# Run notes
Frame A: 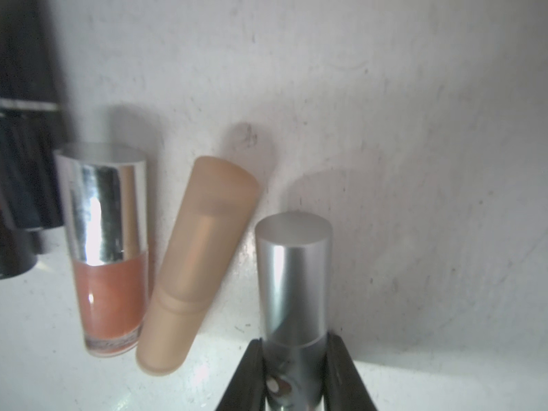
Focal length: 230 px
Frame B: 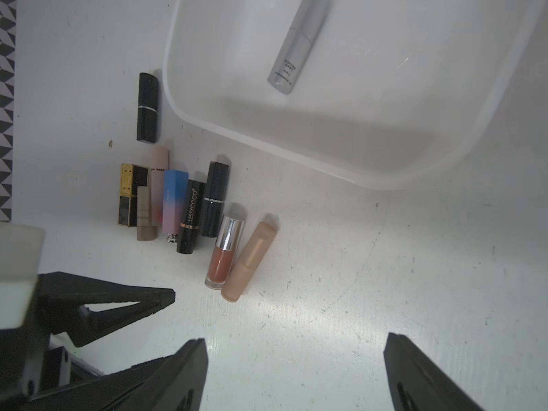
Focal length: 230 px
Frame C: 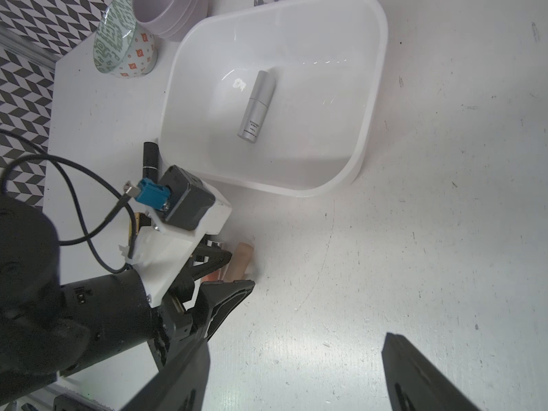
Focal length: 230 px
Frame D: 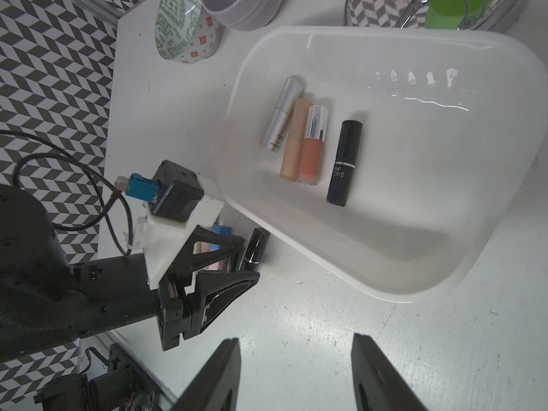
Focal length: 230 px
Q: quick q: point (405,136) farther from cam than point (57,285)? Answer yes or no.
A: yes
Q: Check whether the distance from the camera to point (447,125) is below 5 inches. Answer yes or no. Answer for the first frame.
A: yes
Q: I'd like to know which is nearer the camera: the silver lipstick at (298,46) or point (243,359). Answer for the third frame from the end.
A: Of the silver lipstick at (298,46) and point (243,359), the one in front from the camera's view is the silver lipstick at (298,46).
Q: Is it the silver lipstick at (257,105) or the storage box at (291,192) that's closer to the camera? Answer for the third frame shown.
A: Between the silver lipstick at (257,105) and the storage box at (291,192), the one more in the foreground is the storage box.
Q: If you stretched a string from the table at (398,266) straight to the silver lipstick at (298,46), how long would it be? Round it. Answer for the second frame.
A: The distance of the table at (398,266) from the silver lipstick at (298,46) is about 8 inches.
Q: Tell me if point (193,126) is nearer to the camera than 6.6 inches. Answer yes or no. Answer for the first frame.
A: yes
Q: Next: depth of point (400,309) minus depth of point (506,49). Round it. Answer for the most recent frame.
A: With point (506,49) set to zero depth, point (400,309) sits at 3 inches.
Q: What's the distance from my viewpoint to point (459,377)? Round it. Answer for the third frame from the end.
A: The range from the camera to point (459,377) is 6 inches.
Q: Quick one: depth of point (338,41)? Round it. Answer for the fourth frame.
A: Measured from the camera, point (338,41) is 7 inches away.
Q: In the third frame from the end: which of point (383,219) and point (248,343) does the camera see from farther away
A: Looking at point (383,219) and point (248,343), the one further back is point (248,343).
